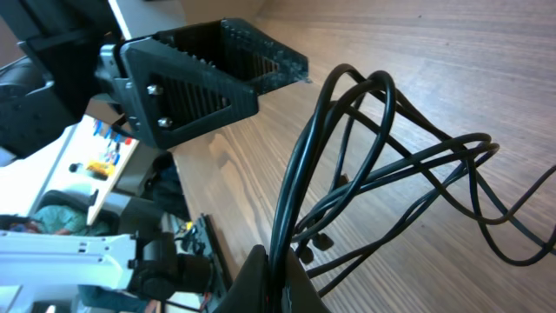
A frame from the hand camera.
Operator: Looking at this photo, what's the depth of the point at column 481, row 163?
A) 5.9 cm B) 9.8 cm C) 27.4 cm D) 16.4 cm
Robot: C
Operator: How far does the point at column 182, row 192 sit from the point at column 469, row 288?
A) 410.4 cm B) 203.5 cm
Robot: B
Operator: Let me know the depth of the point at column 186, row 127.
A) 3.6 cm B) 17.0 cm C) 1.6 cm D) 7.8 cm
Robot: B
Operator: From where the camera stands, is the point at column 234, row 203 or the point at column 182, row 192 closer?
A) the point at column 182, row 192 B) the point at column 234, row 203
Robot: B
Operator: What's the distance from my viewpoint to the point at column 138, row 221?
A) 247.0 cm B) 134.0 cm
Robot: A
